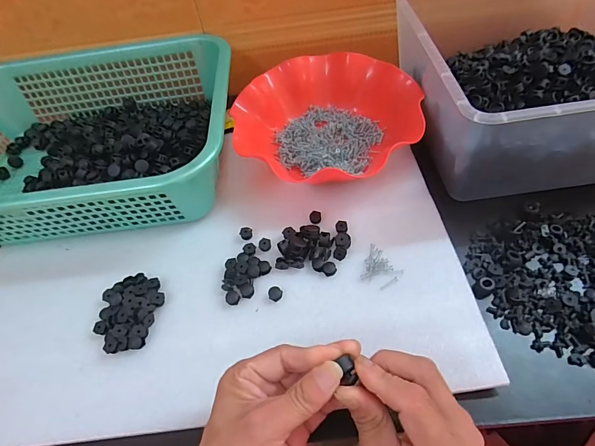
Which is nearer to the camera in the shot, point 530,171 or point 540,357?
point 540,357

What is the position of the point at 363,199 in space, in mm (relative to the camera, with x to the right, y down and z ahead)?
(77, -27, 431)

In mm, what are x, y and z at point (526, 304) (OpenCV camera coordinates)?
(217, 78, 346)

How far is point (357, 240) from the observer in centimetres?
39.8

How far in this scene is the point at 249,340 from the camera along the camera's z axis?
350mm

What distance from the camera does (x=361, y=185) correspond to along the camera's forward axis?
1.457 ft

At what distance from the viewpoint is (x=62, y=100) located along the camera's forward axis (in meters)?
0.57

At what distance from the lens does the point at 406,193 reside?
430 mm

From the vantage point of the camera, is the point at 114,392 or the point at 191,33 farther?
the point at 191,33

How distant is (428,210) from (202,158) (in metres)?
0.25

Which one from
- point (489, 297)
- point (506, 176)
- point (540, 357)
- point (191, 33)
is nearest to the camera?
point (540, 357)

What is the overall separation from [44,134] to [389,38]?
52.9 centimetres

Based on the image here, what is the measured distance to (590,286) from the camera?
13.85 inches

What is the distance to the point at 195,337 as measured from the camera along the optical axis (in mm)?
356

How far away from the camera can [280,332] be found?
351 millimetres

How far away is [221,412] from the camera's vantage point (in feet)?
0.80

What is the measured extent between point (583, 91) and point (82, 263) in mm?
598

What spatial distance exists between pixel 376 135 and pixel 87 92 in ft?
1.43

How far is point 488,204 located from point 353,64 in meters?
0.25

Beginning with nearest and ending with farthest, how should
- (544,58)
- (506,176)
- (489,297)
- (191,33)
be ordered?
(489,297), (506,176), (544,58), (191,33)

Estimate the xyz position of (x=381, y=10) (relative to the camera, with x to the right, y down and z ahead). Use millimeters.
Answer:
(118, -297, 514)

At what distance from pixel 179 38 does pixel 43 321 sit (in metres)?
0.40
